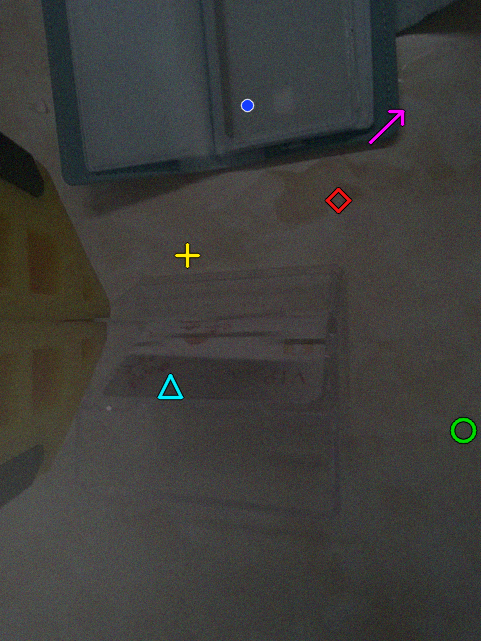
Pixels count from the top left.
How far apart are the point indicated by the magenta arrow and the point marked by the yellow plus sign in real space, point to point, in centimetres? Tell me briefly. Around 11 centimetres, point to point.
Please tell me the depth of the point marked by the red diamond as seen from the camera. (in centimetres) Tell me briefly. It's 18 centimetres away.
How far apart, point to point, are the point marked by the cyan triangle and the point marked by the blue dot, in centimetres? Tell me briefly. Around 13 centimetres.
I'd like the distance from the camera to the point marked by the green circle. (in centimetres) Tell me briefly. Looks like 17 centimetres.
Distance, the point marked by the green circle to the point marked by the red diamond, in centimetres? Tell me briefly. It's about 11 centimetres.
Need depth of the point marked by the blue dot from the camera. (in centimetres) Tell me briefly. About 17 centimetres from the camera.
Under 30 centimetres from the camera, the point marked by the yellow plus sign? yes
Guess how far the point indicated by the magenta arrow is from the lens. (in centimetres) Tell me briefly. 17 centimetres.
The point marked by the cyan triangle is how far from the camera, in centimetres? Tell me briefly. 15 centimetres or so.
